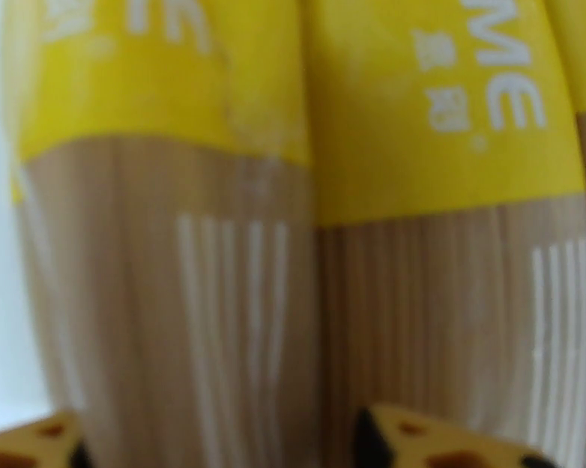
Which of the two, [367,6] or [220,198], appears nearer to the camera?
[220,198]

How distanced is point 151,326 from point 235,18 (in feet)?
0.176

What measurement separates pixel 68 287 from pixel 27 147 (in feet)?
0.078

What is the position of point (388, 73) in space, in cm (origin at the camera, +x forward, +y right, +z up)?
(9.9, 2.0, 3.3)

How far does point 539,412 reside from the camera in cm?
10.0

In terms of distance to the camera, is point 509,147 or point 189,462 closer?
point 189,462

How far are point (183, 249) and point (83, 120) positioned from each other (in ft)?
0.082

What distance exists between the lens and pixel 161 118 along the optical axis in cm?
7.3

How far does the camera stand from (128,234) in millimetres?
70

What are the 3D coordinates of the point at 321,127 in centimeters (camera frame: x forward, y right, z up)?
(9.9, 0.6, 2.1)

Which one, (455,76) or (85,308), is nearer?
(85,308)

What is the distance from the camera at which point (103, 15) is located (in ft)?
0.230

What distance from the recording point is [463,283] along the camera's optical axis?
0.098 m

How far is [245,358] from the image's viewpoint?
0.076 metres

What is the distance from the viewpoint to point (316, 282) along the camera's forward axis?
0.098m

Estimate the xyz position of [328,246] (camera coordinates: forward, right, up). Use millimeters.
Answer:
(99, 7, -3)

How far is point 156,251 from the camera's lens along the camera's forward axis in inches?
2.81

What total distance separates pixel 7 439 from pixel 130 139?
5.5 centimetres

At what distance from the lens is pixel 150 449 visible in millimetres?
66

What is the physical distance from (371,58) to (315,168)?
0.026 metres
